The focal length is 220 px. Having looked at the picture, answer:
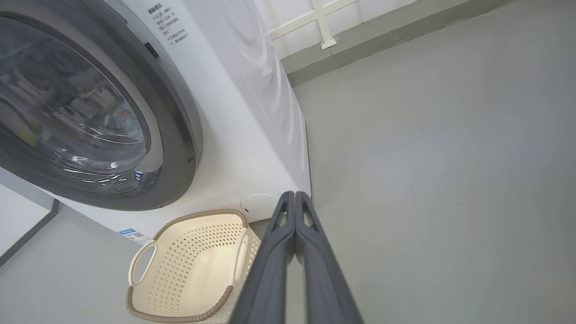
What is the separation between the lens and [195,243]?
57.1 cm

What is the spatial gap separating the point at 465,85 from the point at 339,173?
1.358 ft

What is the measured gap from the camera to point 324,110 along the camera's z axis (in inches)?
30.84

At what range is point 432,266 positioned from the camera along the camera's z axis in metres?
0.343

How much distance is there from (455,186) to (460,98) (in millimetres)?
276

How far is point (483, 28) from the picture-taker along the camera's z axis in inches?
27.49

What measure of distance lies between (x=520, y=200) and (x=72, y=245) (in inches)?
56.75

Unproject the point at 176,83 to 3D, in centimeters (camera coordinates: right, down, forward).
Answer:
(-15.1, -10.5, 29.9)

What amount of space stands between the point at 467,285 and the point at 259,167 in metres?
0.375

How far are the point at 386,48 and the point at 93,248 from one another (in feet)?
4.524

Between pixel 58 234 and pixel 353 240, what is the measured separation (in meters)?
1.387

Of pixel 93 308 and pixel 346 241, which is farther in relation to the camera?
pixel 93 308

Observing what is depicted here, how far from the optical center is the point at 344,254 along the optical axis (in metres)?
0.419

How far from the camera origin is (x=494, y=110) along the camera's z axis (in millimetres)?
480

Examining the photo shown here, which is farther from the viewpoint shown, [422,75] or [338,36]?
[338,36]

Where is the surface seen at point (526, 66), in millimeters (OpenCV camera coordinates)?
(603, -235, 519)

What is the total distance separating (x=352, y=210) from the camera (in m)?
0.477

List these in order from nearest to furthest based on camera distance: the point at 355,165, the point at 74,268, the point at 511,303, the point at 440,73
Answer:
the point at 511,303 < the point at 355,165 < the point at 440,73 < the point at 74,268

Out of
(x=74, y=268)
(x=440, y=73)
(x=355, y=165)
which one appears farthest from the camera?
(x=74, y=268)

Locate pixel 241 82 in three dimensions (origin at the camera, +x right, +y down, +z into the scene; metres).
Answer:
(-0.068, -0.118, 0.333)

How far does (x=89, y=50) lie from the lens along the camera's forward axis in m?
0.246

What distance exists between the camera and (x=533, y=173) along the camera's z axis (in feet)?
1.189
